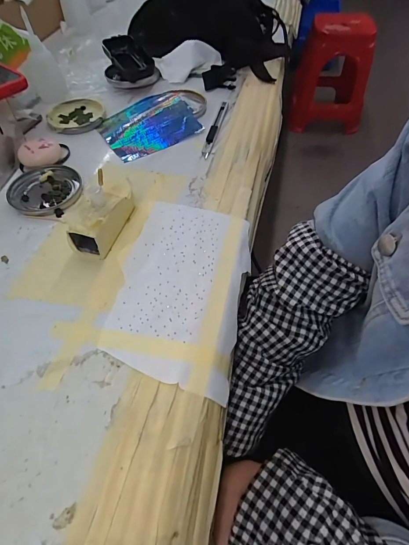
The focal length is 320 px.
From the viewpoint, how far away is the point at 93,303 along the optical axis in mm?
277

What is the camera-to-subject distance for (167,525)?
0.18 meters

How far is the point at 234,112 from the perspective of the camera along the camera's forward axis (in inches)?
17.96

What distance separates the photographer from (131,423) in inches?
8.42

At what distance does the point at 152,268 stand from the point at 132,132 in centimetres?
23.1

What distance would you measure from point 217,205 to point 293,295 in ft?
0.41

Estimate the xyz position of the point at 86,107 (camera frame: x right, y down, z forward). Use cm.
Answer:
(-17.6, -24.7, 47.4)

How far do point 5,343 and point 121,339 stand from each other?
0.309ft

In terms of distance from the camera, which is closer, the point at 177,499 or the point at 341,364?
the point at 177,499

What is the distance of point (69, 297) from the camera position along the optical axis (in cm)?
28.3

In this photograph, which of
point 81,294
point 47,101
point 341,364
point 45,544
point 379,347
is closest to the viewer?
point 45,544

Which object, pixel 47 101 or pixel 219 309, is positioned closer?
pixel 219 309

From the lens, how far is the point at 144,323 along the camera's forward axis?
10.37 inches

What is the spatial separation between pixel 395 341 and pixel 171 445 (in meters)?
0.18

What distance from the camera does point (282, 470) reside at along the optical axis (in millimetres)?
273

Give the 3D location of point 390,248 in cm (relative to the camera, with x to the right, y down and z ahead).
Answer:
(13.8, -1.8, 23.5)

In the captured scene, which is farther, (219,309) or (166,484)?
(219,309)

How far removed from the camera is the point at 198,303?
10.73 inches

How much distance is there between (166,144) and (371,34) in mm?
1707

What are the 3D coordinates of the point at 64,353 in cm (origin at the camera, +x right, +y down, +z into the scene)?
(-11.0, 6.4, 24.9)

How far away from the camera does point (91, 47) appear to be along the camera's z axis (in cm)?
58.1

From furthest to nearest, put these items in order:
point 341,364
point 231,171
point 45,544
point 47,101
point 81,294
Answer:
point 47,101
point 231,171
point 341,364
point 81,294
point 45,544

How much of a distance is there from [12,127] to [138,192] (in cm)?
19.4
